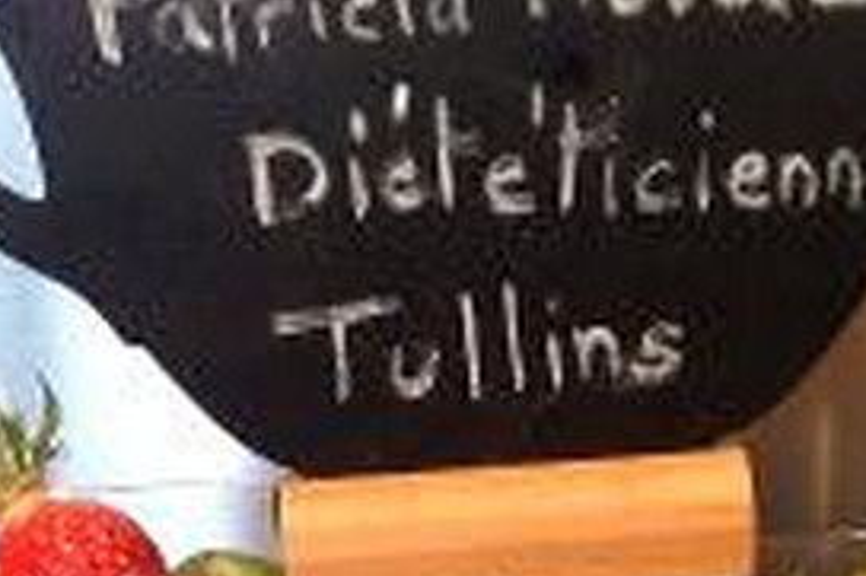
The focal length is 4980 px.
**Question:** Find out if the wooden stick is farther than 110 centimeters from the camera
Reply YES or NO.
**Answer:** NO

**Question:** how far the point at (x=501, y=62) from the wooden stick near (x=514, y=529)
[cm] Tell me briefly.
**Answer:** It comes to 4.8 centimeters.

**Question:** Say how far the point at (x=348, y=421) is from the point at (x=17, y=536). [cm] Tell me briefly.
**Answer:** My estimate is 3.9 centimeters.

